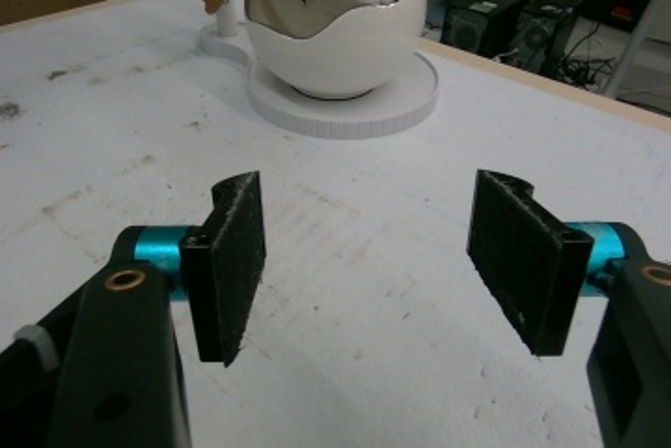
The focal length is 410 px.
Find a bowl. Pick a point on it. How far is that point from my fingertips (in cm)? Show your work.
Where the fingertips would meet: pixel (367, 247), depth ≈ 11.2 cm
Bowl: pixel (340, 62), depth ≈ 27.5 cm
Ahead = object depth - fingertip depth = 27.5 - 11.2 = 16.3 cm
Right of the fingertips ≈ -0.5 cm
Down from the fingertips ≈ -11.6 cm
Total distance = sqrt(ahead^2 + right^2 + down^2) = sqrt(16.3^2 + (-0.5)^2 + (-11.6)^2) = 20.0 cm
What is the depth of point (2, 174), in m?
0.27
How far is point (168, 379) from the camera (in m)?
0.05
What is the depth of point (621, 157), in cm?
29.7
